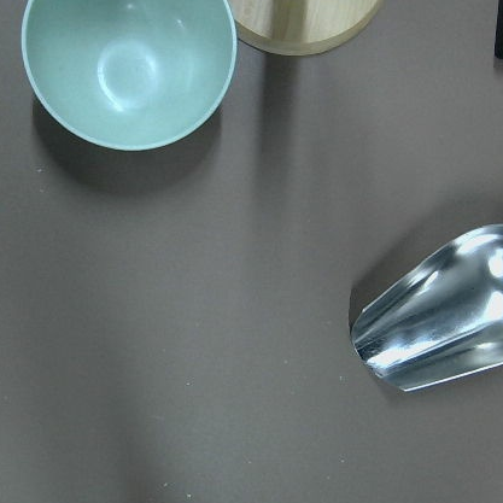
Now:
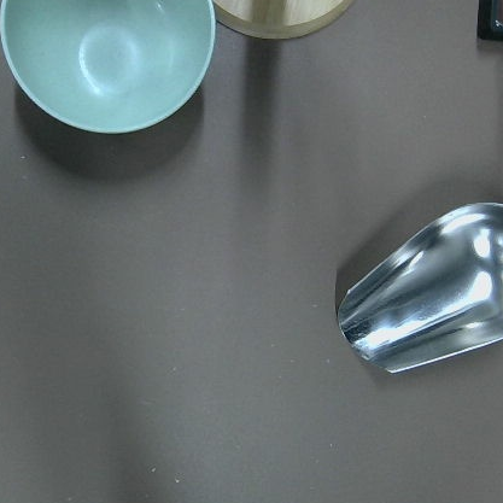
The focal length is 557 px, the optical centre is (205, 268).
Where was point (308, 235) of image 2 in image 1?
[323, 253]
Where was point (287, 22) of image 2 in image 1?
[306, 39]
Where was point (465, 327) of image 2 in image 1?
[478, 347]
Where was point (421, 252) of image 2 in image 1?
[436, 272]
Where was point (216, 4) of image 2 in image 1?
[237, 21]
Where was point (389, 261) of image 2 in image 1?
[404, 280]
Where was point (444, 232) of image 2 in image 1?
[460, 251]
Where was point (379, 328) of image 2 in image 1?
[392, 346]
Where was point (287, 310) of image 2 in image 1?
[301, 327]
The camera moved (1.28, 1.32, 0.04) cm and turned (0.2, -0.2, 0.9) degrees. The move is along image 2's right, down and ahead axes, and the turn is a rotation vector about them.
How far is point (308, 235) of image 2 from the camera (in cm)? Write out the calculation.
Match in image 1: (323, 253)
Lens distortion: small
With the camera's turn undone = (323, 253) rotated by (-0.2, 0.2, -0.9) degrees = (325, 253)
Disparity in y = 253 − 235 = 18 px
Pixels from centre = 253 − 268 = -15 px
Depth = (focal length × move down − pixels from centre × move ahead) ÷ disparity = (557 × 1.32 − (-15) × 0.04) ÷ 18 = (735.24 − (-0.6)) ÷ 18 = 735.84 ÷ 18 = 40.9 cm
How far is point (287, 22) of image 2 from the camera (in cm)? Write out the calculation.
Match in image 1: (306, 39)
Lens distortion: small
With the camera's turn undone = (306, 39) rotated by (-0.2, 0.2, -0.9) degrees = (304, 40)
Disparity in y = 40 − 22 = 18 px
Pixels from centre = 40 − 268 = -228 px
Depth = (focal length × move down − pixels from centre × move ahead) ÷ disparity = (557 × 1.32 − (-228) × 0.04) ÷ 18 = (735.24 − (-9.12)) ÷ 18 = 744.36 ÷ 18 = 41.4 cm
